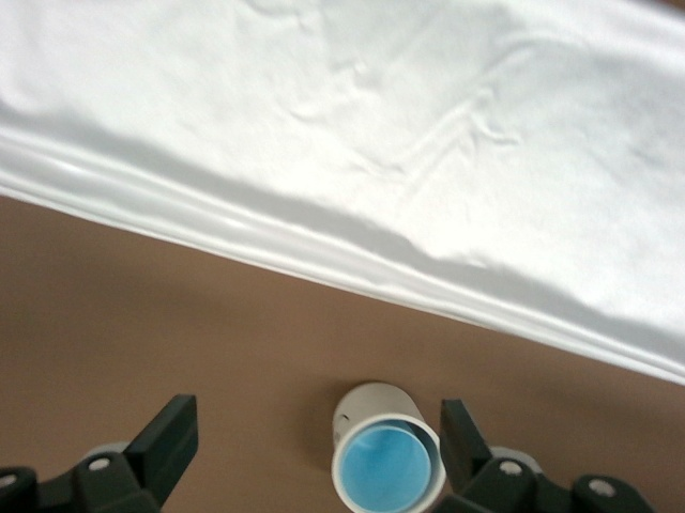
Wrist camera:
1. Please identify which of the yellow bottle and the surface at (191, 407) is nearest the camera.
not in frame
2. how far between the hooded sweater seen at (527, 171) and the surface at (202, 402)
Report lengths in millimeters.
can't see any hooded sweater
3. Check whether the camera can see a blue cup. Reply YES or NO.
YES
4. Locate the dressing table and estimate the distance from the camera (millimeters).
not in the image
